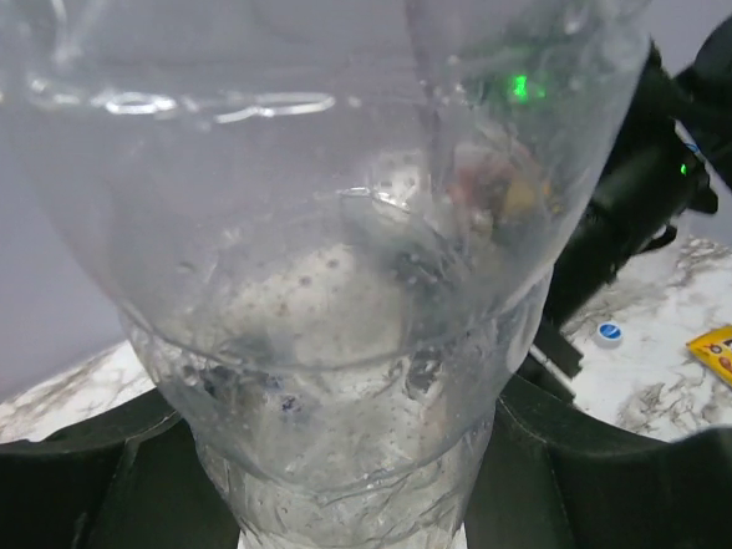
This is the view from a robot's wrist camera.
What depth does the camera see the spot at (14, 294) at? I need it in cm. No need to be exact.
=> 57 cm
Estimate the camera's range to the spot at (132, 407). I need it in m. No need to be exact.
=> 0.09 m
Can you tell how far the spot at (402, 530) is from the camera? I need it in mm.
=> 65 mm
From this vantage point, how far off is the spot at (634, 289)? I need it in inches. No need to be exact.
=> 26 in
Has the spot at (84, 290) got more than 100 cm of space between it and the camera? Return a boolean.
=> False
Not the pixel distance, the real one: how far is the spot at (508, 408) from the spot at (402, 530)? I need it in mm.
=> 32 mm
